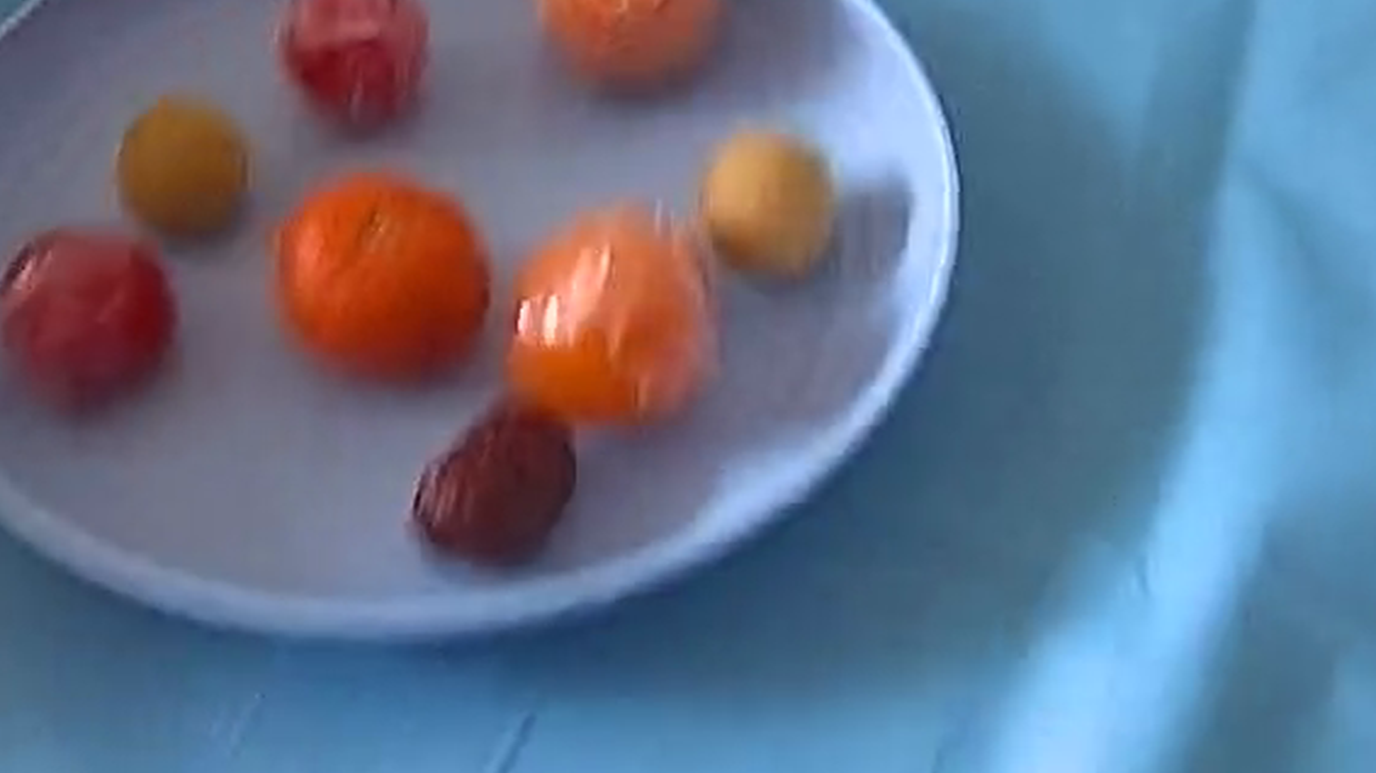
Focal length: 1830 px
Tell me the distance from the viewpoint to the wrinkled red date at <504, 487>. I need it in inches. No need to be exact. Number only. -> 12
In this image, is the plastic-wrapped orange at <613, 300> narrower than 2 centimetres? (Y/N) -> N
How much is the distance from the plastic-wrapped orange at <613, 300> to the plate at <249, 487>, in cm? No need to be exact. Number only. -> 7
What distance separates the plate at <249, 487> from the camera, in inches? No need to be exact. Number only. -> 12
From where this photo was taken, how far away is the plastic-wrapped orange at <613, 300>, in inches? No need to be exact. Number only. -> 12
